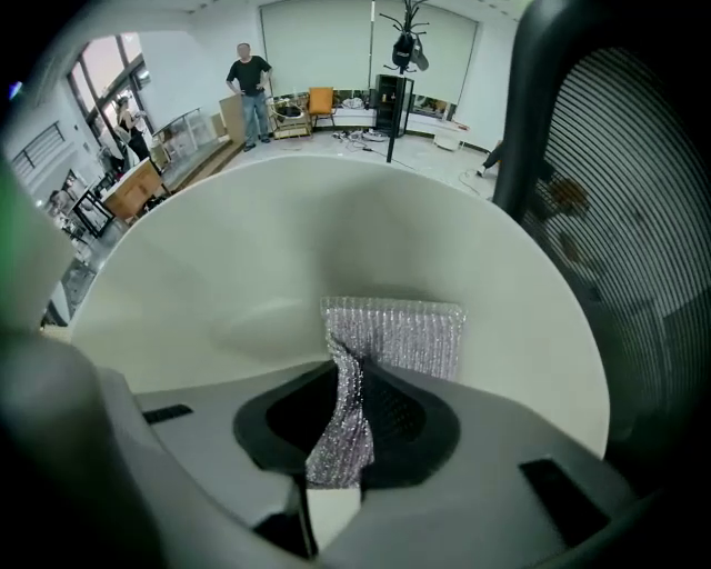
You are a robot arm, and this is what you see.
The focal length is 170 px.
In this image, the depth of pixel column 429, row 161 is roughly 77 in.
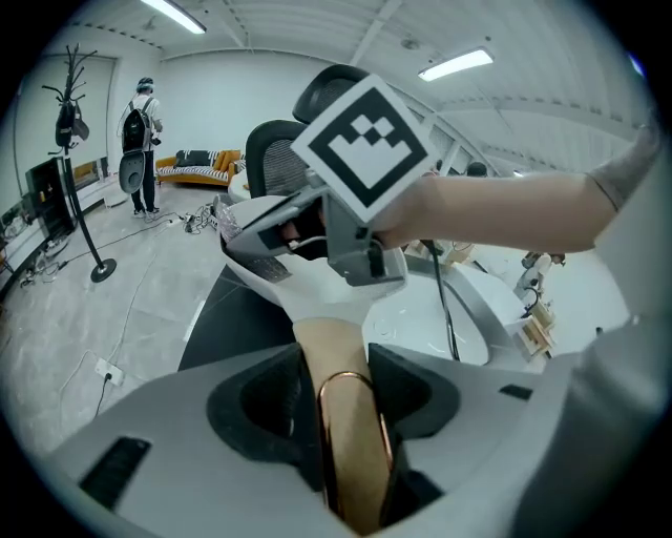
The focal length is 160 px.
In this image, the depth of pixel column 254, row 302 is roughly 9 in.
